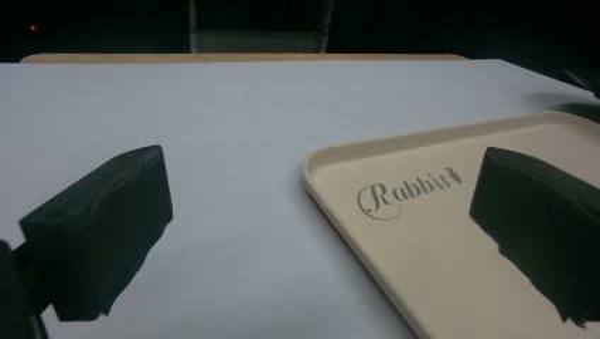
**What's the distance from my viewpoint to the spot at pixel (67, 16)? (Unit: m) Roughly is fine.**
1.35 m

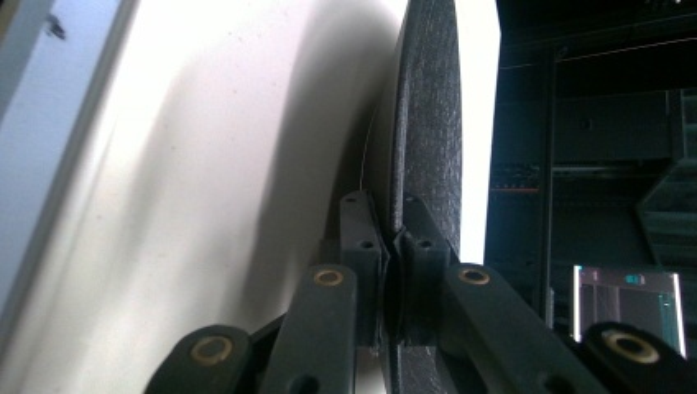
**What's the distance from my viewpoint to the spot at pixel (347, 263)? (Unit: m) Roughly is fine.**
0.08 m

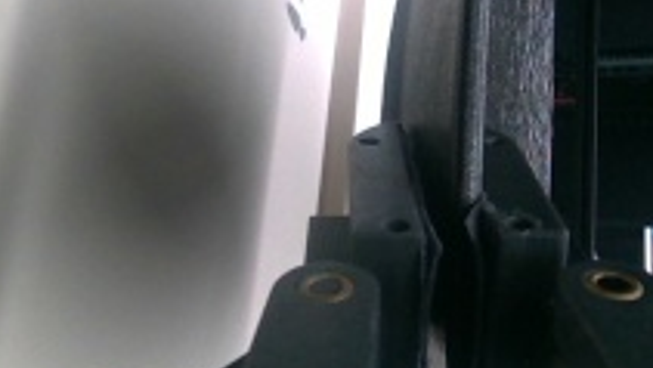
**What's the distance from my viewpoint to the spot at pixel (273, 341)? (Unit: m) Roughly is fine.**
0.06 m

